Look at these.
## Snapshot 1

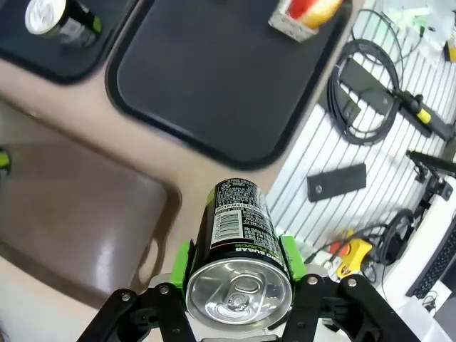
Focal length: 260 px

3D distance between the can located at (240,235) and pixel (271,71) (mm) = 274
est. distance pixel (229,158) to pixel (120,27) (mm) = 237
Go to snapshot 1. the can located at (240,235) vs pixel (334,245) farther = pixel (334,245)
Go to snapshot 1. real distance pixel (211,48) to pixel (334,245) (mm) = 509
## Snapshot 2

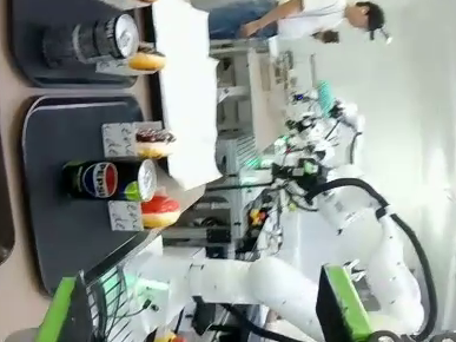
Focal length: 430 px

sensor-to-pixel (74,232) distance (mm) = 544
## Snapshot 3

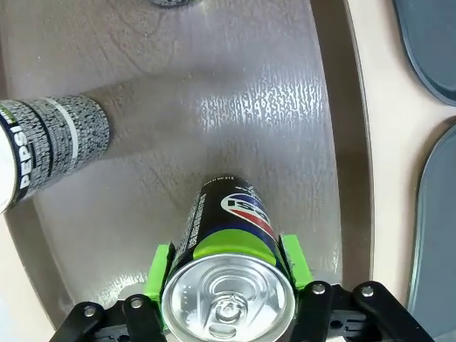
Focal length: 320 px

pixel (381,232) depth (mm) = 240
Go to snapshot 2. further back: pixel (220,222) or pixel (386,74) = pixel (386,74)
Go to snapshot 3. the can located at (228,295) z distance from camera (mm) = 110
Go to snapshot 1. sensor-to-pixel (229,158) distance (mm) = 354
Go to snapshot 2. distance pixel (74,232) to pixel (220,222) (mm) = 2091
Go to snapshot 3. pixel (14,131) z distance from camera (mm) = 110
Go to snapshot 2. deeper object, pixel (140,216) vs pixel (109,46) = pixel (140,216)
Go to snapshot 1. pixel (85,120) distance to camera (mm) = 314
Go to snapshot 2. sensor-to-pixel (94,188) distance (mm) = 510
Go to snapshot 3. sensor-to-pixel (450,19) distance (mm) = 193
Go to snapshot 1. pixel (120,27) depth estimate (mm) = 285
